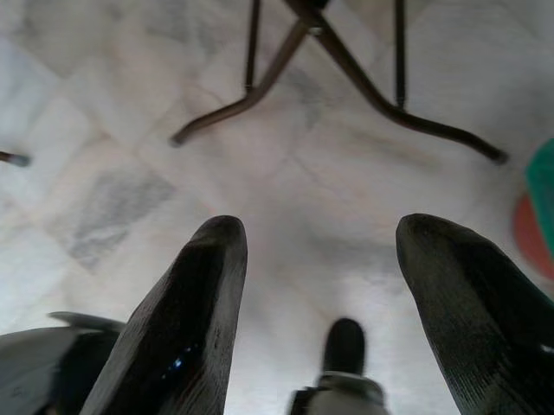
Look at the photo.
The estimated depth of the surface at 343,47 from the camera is 40.9 cm.
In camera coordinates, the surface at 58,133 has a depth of 83.6 cm.
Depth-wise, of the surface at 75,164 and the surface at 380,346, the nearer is the surface at 380,346.
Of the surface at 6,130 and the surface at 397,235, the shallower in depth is the surface at 397,235.
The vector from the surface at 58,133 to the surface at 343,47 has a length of 74.0 cm.
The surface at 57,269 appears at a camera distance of 76.3 cm.
